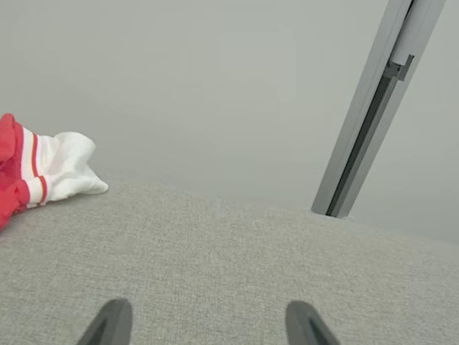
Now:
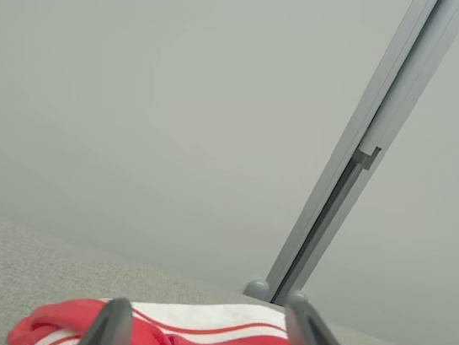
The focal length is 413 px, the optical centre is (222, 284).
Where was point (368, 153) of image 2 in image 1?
[401, 63]
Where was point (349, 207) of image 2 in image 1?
[388, 123]
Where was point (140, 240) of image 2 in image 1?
[187, 184]
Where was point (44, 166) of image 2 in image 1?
[93, 125]
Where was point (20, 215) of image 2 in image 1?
hidden
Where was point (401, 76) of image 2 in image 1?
out of view
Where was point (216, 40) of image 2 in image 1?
out of view
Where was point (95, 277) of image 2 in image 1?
[147, 191]
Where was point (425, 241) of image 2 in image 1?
out of view
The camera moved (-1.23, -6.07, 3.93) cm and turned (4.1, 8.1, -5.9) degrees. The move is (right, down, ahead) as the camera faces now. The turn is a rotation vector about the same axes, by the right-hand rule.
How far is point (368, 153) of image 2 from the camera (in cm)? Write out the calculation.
In image 1: (401, 63)
Lens distortion: too large to triangulate
Depth ≈ 60.5 cm
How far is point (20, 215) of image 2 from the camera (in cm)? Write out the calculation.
In image 1: hidden, so can't triangulate
Depth ≈ 62.3 cm
